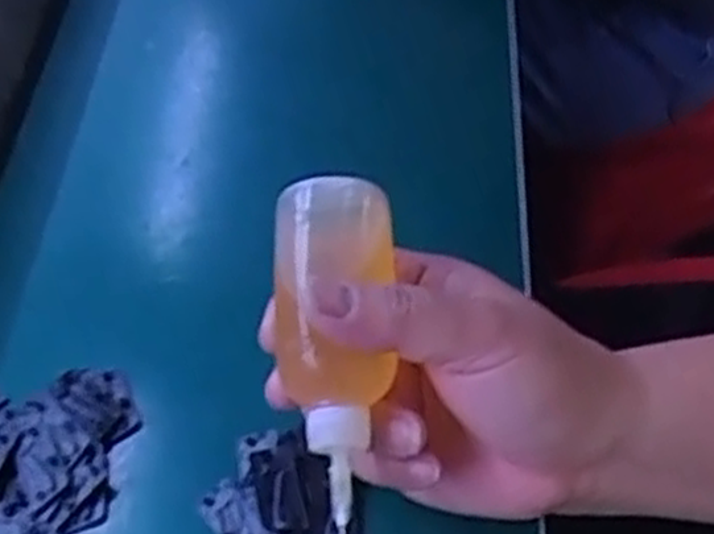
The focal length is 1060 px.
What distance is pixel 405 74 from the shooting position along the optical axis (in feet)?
3.663

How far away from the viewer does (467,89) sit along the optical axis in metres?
1.234

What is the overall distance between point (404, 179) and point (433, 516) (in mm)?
889

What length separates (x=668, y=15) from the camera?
777mm

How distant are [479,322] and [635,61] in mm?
550

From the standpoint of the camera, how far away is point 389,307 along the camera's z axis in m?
0.324

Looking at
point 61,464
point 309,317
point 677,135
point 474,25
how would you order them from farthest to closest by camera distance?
point 474,25
point 677,135
point 61,464
point 309,317

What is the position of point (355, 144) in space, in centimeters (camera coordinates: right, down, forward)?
(-0.1, -12.9, 112.2)

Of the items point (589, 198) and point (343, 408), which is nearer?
point (343, 408)

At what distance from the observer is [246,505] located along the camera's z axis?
15.34 inches

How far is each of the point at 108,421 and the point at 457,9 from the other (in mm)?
786

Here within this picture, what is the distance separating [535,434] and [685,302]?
1.482 ft

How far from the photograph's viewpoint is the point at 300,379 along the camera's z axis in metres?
0.334

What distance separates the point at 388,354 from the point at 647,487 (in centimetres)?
10.9

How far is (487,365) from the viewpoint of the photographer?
1.082 ft

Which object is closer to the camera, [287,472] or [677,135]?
[287,472]

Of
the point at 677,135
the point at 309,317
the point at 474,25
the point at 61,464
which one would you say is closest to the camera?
the point at 309,317

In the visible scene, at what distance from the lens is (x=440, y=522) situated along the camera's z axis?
0.373 meters

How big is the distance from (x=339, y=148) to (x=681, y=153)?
0.367 meters

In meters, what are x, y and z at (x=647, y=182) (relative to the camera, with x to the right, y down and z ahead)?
(0.243, -0.070, 0.901)

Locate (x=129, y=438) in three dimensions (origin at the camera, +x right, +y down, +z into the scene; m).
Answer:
(-0.091, 0.069, 0.421)

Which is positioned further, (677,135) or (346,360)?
(677,135)

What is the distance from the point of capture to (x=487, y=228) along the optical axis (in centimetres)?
143.0
